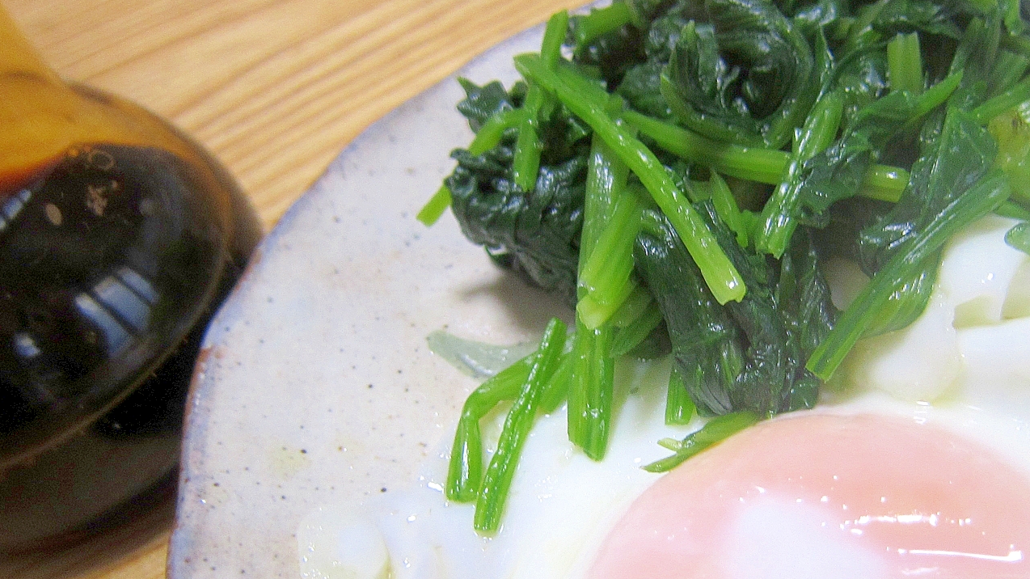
Looking through the camera, the green vegetable pile is about twelve centimetres away.
